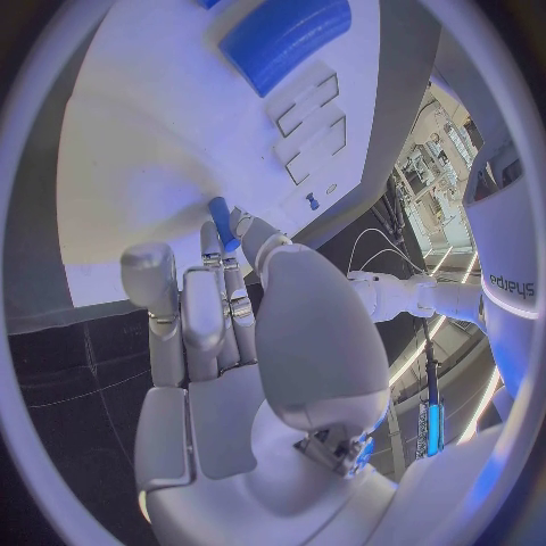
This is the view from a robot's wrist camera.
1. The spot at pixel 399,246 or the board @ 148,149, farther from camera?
The spot at pixel 399,246.
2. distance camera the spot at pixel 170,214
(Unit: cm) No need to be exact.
12 cm.
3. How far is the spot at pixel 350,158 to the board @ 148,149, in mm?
249 mm.
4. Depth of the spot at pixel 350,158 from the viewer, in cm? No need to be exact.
19 cm.
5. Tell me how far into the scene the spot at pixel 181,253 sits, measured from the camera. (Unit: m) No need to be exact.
0.18 m.
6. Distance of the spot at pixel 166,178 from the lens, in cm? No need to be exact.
9 cm.
